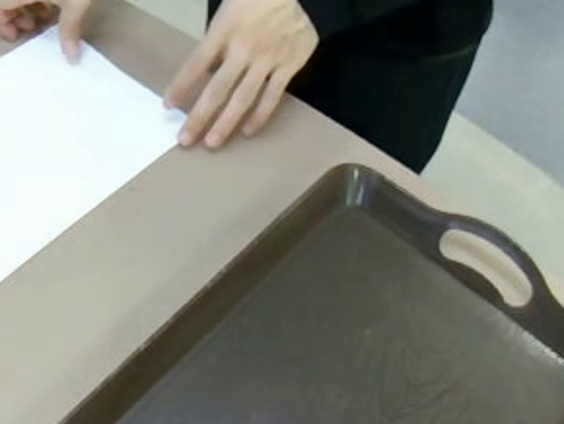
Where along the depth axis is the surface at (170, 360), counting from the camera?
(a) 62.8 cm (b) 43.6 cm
(b) 43.6 cm
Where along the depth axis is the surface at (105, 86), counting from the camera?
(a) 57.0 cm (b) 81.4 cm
(a) 57.0 cm
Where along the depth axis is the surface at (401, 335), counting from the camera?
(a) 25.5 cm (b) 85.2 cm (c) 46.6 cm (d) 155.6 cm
(c) 46.6 cm
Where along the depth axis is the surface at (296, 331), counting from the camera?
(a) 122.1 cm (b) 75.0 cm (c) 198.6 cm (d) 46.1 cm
(d) 46.1 cm
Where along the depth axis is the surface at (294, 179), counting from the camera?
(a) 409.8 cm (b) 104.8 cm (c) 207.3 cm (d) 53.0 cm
(d) 53.0 cm
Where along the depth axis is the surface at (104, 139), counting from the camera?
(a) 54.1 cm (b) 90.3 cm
(a) 54.1 cm
